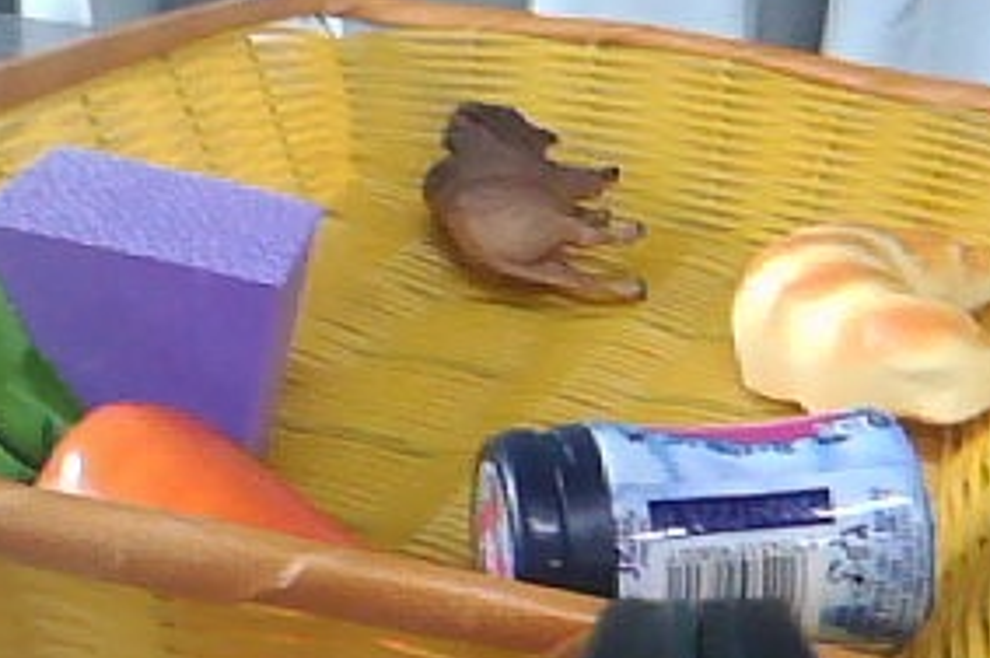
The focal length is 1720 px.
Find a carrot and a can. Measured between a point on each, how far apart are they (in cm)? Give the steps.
Carrot: at (134, 453), depth ≈ 30.4 cm
Can: at (802, 512), depth ≈ 31.3 cm
Gap in the image plane ≈ 11.9 cm
Depth gap = 31.3 − 30.4 = 0.9 cm
Straight-line distance = √(gap in the image plane² + depth gap²) = √(11.9² + 0.9²) = 11.9 cm
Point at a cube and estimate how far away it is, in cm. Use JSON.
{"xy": [152, 278], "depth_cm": 34.0}
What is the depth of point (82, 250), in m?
0.34
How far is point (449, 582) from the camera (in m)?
0.23
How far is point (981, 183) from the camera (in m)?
0.57
